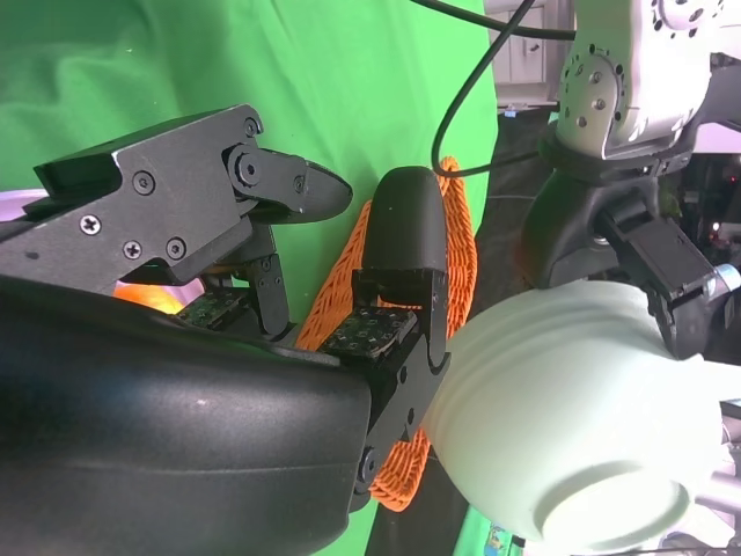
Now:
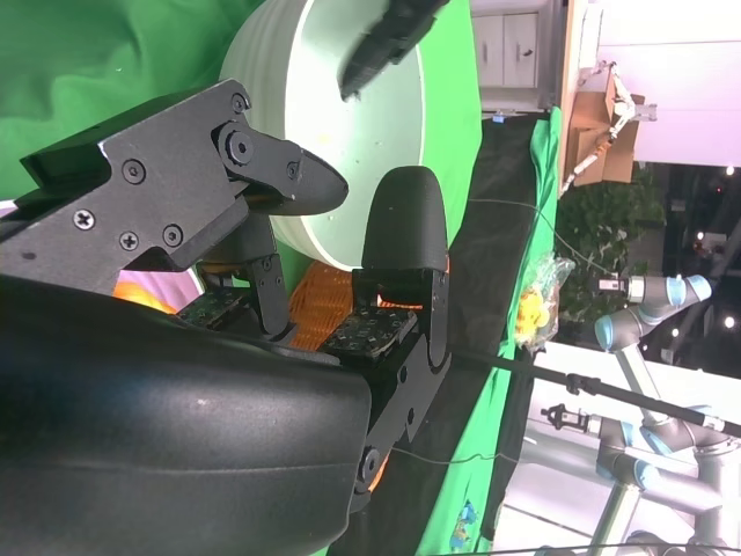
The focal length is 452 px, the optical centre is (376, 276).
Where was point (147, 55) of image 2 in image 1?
[159, 36]
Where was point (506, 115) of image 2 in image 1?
[518, 109]
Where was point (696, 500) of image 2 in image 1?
[735, 499]
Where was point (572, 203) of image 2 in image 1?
hidden
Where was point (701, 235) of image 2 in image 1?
[716, 226]
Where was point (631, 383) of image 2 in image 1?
hidden
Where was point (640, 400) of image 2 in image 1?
hidden
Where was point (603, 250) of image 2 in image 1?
hidden
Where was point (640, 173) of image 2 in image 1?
hidden
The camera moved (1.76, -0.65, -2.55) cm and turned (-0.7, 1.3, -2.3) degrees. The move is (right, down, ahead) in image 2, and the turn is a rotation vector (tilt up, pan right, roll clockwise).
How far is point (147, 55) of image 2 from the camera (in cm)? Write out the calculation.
Same point in image 1: (159, 36)
Lens distortion: small
Corrected for the turn = (159, 36) rotated by (0.7, -1.3, 2.3) degrees = (155, 17)
Shift in y = 17 − 55 = -38 px
Pixels from centre = 17 − 276 = -259 px
Depth = (focal length × move down − pixels from centre × move ahead) / shift = (452 × (-0.65) − (-259) × (-2.55)) / (-38) = (-293.8 − 660.45) / (-38) = -954.25 / (-38) = 25.1 cm
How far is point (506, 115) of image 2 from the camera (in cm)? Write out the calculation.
Same point in image 1: (518, 109)
Lens distortion: small
Corrected for the turn = (518, 109) rotated by (0.7, -1.3, 2.3) degrees = (514, 110)
Shift in x = 514 − 506 = 8 px, too small to triangulate
Depth by eye ≈ 131.9 cm
